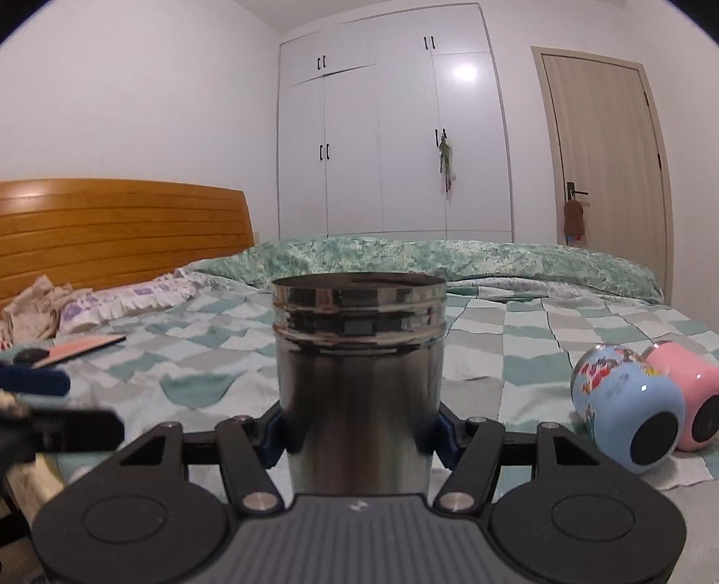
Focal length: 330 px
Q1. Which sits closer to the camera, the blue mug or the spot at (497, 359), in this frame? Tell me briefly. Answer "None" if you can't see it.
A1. Should be the blue mug.

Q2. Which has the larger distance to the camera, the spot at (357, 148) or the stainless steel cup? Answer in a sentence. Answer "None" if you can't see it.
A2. The spot at (357, 148) sits farther back.

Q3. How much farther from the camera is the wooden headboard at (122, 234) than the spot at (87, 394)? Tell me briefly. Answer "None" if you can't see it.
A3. Estimated 87.9 centimetres.

